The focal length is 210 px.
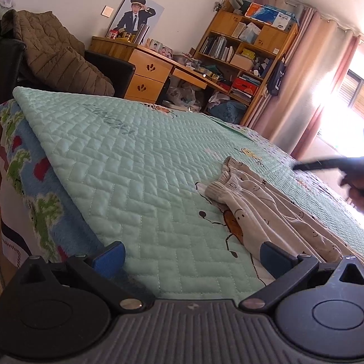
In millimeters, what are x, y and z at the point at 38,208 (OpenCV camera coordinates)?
(-148, 24, 179)

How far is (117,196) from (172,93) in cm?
203.4

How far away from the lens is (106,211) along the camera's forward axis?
0.554 ft

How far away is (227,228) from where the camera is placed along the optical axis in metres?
0.219

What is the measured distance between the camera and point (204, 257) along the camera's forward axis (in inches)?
6.66

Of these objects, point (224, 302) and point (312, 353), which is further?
point (224, 302)

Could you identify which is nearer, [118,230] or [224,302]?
[224,302]

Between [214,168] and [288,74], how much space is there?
2351 millimetres

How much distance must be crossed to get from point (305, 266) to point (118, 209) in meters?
0.149

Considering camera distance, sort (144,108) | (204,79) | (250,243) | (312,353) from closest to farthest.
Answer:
(312,353), (250,243), (144,108), (204,79)

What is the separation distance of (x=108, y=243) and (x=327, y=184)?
2.651 meters

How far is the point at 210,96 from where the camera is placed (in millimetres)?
2221

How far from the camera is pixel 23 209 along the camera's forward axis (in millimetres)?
216

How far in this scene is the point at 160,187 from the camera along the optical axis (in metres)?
0.231

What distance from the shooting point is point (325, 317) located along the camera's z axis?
0.042 m

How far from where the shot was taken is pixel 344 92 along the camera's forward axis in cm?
229.3

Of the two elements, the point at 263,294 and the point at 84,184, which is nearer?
the point at 263,294

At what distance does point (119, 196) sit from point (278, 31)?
254.2cm

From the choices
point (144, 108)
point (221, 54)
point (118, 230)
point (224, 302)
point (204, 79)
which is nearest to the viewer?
point (224, 302)

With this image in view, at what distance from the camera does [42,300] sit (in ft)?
0.168

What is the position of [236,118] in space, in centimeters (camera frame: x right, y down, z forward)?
(59.1, -69.9, 219.5)

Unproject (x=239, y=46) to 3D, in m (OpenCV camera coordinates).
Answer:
(0.633, -1.588, 2.000)

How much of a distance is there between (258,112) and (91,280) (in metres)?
2.460
